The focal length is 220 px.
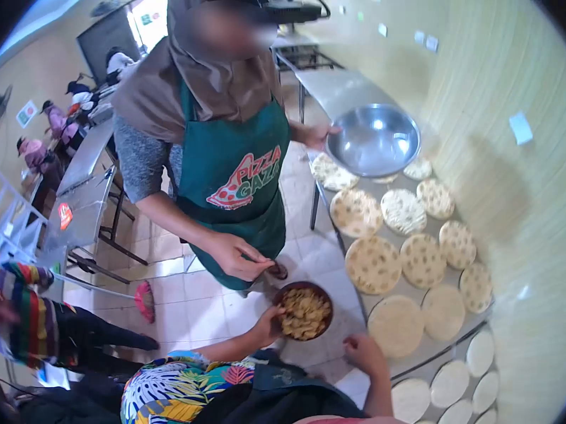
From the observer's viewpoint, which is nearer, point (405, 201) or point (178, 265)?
point (405, 201)

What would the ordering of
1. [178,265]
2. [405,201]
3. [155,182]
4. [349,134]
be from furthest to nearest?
1. [178,265]
2. [405,201]
3. [349,134]
4. [155,182]

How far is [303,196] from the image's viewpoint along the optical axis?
5.717ft

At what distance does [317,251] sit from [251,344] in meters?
1.121

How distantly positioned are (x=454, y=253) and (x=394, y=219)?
29.7 centimetres

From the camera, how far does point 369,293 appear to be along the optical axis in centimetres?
60.9

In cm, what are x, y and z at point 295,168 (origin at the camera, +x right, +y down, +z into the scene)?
(10.7, -38.2, 189.0)

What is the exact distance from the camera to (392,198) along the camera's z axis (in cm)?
78.1

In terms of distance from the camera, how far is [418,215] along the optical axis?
2.392 feet

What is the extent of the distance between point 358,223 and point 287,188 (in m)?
1.104

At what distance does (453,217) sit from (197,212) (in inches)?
37.93

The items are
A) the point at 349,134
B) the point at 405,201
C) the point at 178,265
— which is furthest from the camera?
the point at 178,265

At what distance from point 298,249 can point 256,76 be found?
4.071 feet

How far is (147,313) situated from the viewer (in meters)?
1.248

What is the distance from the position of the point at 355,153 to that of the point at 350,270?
36.1 centimetres

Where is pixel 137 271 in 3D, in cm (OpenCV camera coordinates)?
(-119.0, 47.2, 143.2)

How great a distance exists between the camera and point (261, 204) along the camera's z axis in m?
0.612

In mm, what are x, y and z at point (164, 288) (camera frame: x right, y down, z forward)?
(-885, 560, 1373)

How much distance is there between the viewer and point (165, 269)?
1454 millimetres

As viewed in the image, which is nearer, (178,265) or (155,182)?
(155,182)

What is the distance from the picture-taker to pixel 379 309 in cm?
56.9

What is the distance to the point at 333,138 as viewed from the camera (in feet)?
1.896
